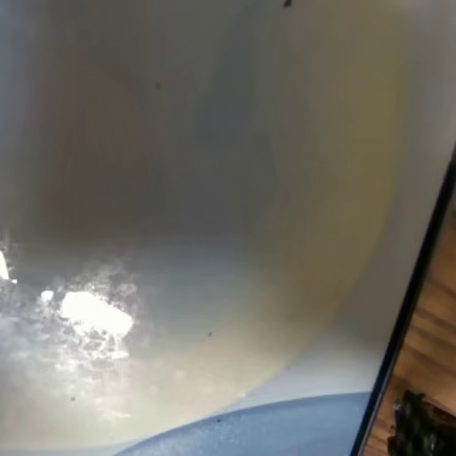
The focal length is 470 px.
gripper aim correction toward the phone ... Left: 0 centimetres, then up: 6 centimetres
